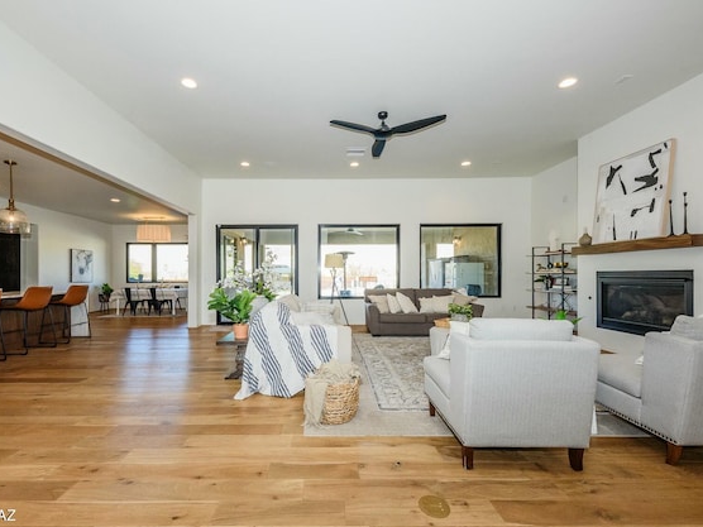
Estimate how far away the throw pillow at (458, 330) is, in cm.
278.3
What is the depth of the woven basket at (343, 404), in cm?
263.3
